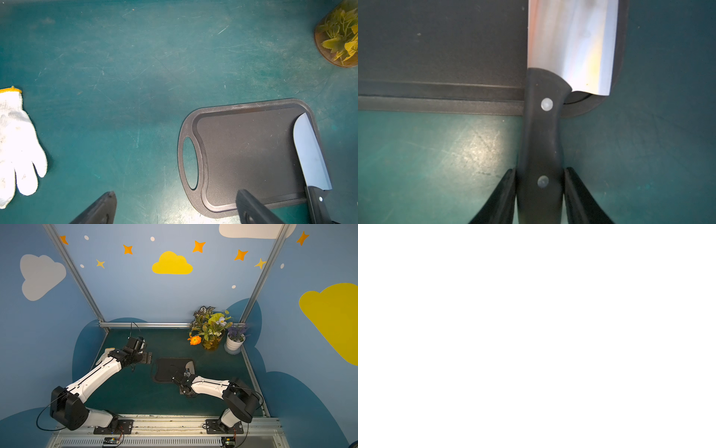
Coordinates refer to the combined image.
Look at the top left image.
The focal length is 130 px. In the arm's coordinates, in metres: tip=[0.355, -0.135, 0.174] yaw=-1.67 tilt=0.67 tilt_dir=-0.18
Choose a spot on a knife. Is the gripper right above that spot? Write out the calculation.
Knife: pixel (310, 155)
Spot straight below the gripper: (172, 161)
Offset right in the picture ≈ 0.294 m
Offset up in the picture ≈ 0.010 m
Picture right, in the arm's axes = (cos(yaw), sin(yaw)) = (cos(-1.67), sin(-1.67)) = (-0.099, -0.995)
Picture up, in the arm's axes = (-sin(yaw), cos(yaw)) = (0.995, -0.099)
Move = offset right × picture right + offset up × picture up = 0.294 × (-0.099, -0.995) + 0.010 × (0.995, -0.099) = (-0.019, -0.294) m
New position = tip + move = (0.355, -0.135) + (-0.019, -0.294) = (0.336, -0.429) m
Length of the move = √((-0.019)² + (-0.294)²) = 0.295 m
Lined up (within 0.02 m)? 0.295 ≥ 0.02, so no
